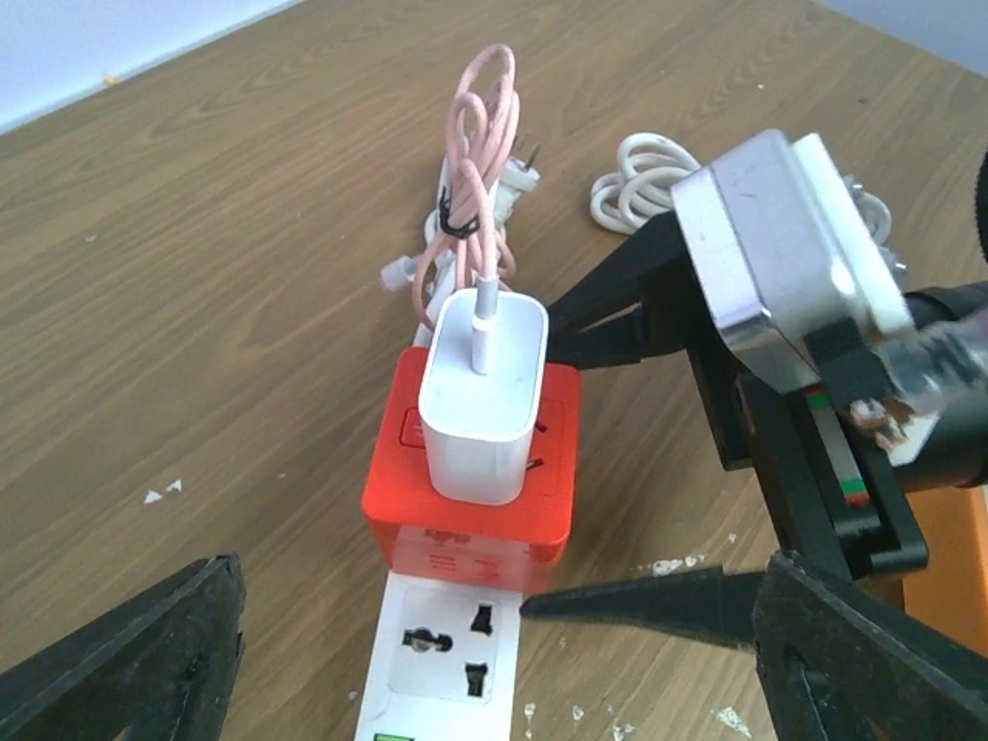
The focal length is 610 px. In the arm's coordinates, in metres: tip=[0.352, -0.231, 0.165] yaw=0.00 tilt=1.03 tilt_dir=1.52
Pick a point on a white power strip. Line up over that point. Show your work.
White power strip: pixel (443, 659)
Where the gripper would land: (466, 690)
Error right in the picture ≈ -0.008 m
Error up in the picture ≈ 0.009 m
Picture right, in the arm's axes = (cos(yaw), sin(yaw)) = (cos(0.00), sin(0.00)) = (1.000, 0.000)
Picture up, in the arm's axes = (-sin(yaw), cos(yaw)) = (0.000, 1.000)
Move = error right * picture right + error up * picture up = -0.008 * (1.000, 0.000) + 0.009 * (0.000, 1.000) = (-0.008, 0.009) m
New position = tip + move = (0.352, -0.231) + (-0.008, 0.009) = (0.344, -0.222) m
Distance to move = sqrt((-0.008)^2 + 0.009^2) = 0.012 m
Already lined up (within 0.02 m)? 0.012 < 0.02, so yes
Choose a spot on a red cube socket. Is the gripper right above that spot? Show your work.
Red cube socket: pixel (505, 547)
Where the gripper would land: (466, 690)
Error right in the picture ≈ 0.008 m
Error up in the picture ≈ 0.031 m
Picture right, in the arm's axes = (cos(yaw), sin(yaw)) = (cos(0.00), sin(0.00)) = (1.000, 0.000)
Picture up, in the arm's axes = (-sin(yaw), cos(yaw)) = (0.000, 1.000)
Move = error right * picture right + error up * picture up = 0.008 * (1.000, 0.000) + 0.031 * (0.000, 1.000) = (0.008, 0.031) m
New position = tip + move = (0.352, -0.231) + (0.008, 0.031) = (0.360, -0.200) m
Distance to move = sqrt(0.008^2 + 0.031^2) = 0.032 m
Lined up (within 0.02 m)? 0.032 >= 0.02, so no
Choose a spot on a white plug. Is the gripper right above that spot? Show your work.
White plug: pixel (479, 416)
Where the gripper would land: (466, 690)
Error right in the picture ≈ -0.002 m
Error up in the picture ≈ 0.045 m
Picture right, in the arm's axes = (cos(yaw), sin(yaw)) = (cos(0.00), sin(0.00)) = (1.000, 0.000)
Picture up, in the arm's axes = (-sin(yaw), cos(yaw)) = (0.000, 1.000)
Move = error right * picture right + error up * picture up = -0.002 * (1.000, 0.000) + 0.045 * (0.000, 1.000) = (-0.002, 0.045) m
New position = tip + move = (0.352, -0.231) + (-0.002, 0.045) = (0.350, -0.186) m
Distance to move = sqrt((-0.002)^2 + 0.045^2) = 0.045 m
Lined up (within 0.02 m)? 0.045 >= 0.02, so no
